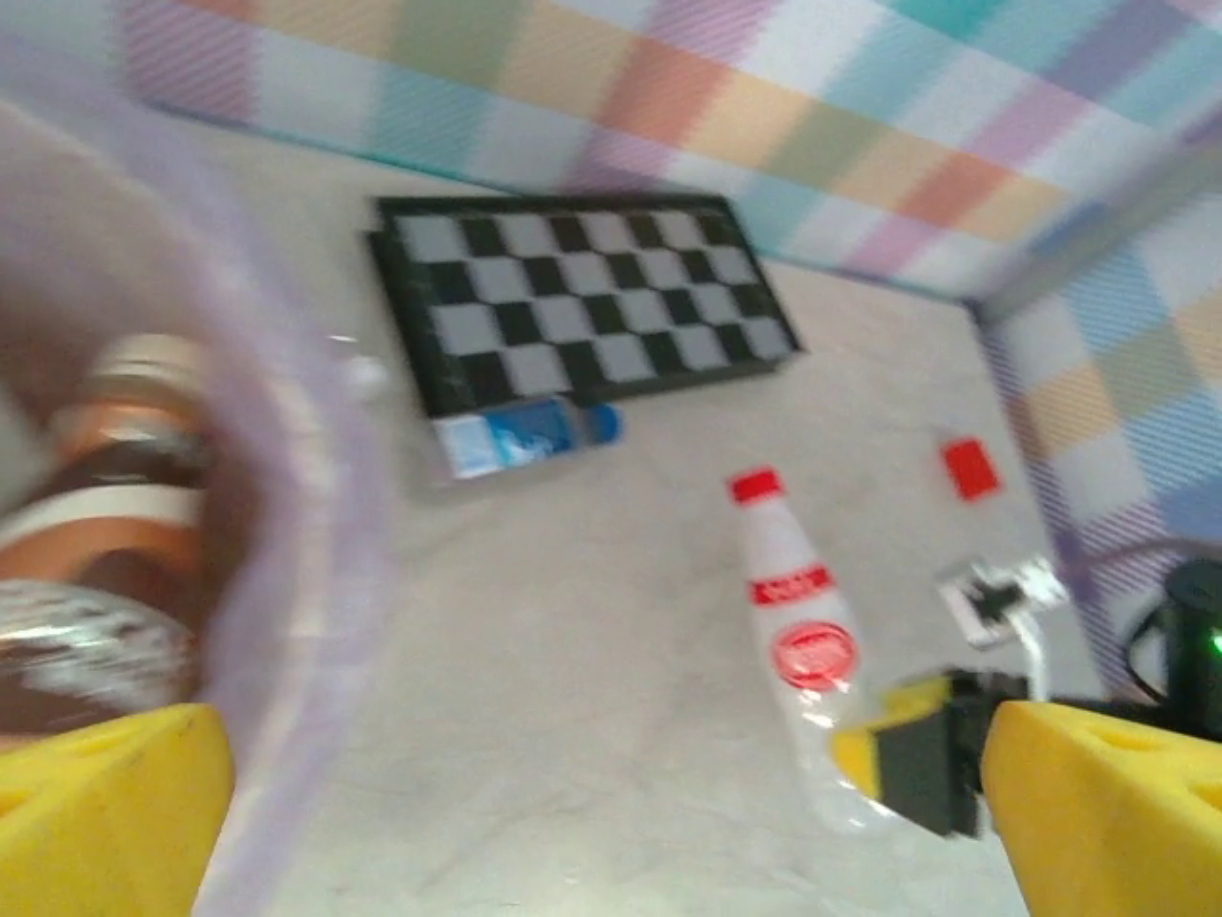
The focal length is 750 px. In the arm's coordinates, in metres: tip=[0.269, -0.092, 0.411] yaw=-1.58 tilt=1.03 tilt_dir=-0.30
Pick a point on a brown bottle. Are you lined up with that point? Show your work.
Brown bottle: at (115, 554)
Where the gripper would land if lowered straight down: (288, 850)
Gap right in the picture ~ -0.075 m
Gap up in the picture ~ 0.052 m
Picture right, in the arm's axes = (cos(yaw), sin(yaw)) = (cos(-1.58), sin(-1.58)) = (-0.009, -1.000)
Picture up, in the arm's axes = (-sin(yaw), cos(yaw)) = (1.000, -0.009)
Move = gap right * picture right + gap up * picture up = -0.075 * (-0.009, -1.000) + 0.052 * (1.000, -0.009) = (0.053, 0.075) m
New position = tip + move = (0.269, -0.092) + (0.053, 0.075) = (0.322, -0.017) m
Distance to move = sqrt(0.053**2 + 0.075**2) = 0.092 m
Lined up (within 0.02 m)? 0.092 >= 0.02, so no
